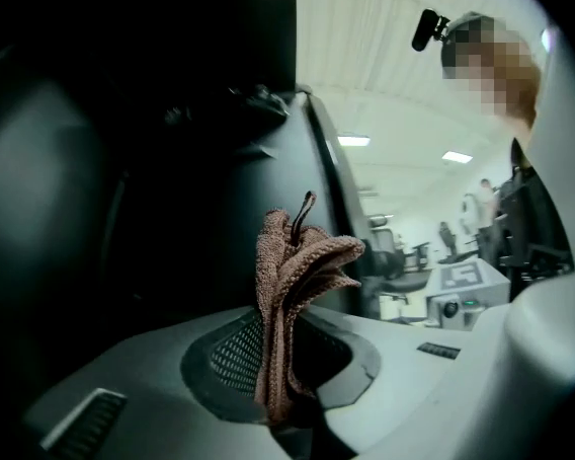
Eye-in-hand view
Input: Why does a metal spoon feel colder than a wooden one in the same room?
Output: Metal conducts heat away from your hand faster than wood does.
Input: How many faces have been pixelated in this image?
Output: One
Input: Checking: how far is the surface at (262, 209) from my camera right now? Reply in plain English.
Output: I'd estimate 16.7 cm.
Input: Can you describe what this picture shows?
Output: A wide-angle wrist view shows a brown cloth with a small loop held up in front of a dark surface, with a bright white room, a person with a blurred face and some equipment off to the right.
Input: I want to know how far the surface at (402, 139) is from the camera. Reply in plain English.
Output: 219.3 cm from the camera.
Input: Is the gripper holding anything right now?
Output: Yes, a brown cloth.
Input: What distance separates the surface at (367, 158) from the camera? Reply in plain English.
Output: The surface at (367, 158) sits about 276.3 cm away.
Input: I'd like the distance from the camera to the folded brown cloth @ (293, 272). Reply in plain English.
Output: Depth: 9.6 cm.
